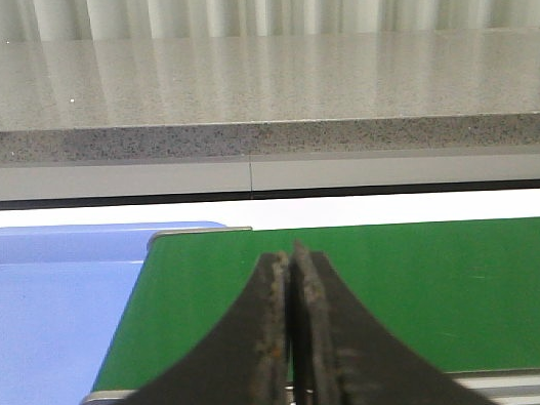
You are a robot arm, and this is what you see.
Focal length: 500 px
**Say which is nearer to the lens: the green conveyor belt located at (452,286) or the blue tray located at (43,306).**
The green conveyor belt

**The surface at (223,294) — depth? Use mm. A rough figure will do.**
320 mm

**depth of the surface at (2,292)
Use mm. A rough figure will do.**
442 mm

